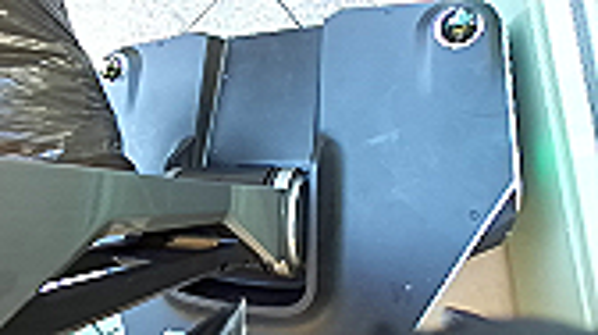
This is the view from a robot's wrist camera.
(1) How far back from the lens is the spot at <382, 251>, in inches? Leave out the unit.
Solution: 15.0
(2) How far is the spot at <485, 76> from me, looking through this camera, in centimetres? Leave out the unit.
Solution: 39.0
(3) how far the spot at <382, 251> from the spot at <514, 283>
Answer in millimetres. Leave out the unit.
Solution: 363
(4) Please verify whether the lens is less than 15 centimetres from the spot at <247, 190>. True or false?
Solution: false
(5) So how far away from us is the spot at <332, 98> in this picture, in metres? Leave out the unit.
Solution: 0.443
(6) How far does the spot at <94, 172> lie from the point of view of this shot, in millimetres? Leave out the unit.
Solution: 149
